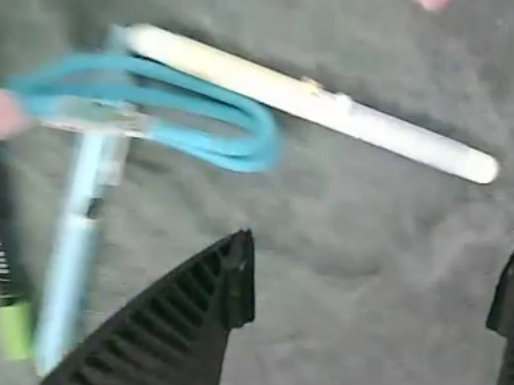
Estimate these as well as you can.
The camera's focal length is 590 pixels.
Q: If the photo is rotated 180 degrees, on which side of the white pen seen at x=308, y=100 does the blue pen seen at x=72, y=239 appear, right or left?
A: right
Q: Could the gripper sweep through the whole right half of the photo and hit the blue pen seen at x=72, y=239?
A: no
